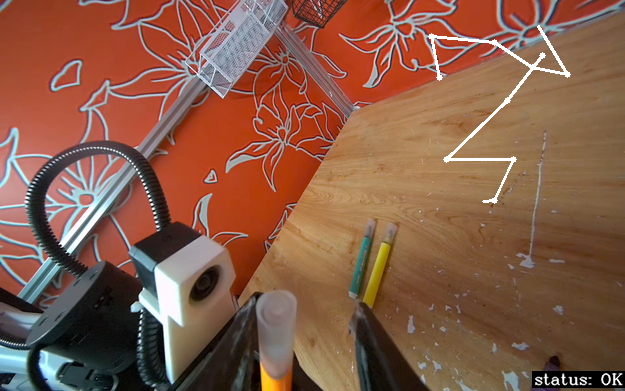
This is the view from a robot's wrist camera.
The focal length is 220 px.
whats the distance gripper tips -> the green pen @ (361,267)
30.1 cm
